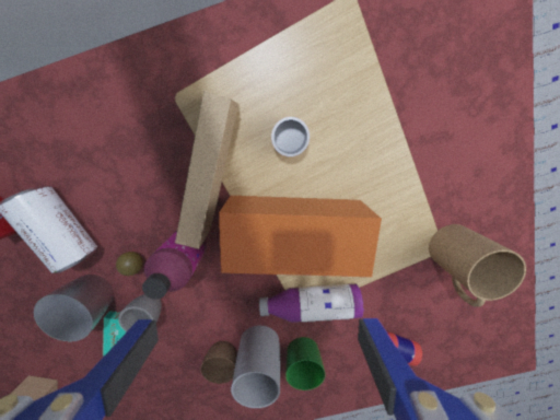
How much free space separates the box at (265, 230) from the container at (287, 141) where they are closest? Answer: 6.9 cm.
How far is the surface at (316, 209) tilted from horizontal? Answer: 90°.
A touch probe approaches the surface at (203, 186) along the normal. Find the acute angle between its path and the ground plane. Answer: 90°.
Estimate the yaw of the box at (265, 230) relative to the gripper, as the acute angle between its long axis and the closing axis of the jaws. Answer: 3°.
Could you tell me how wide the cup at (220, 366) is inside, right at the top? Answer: 6.1 cm.
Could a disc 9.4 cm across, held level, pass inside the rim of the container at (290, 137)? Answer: Nope.
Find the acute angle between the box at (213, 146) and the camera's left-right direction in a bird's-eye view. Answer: 74°.
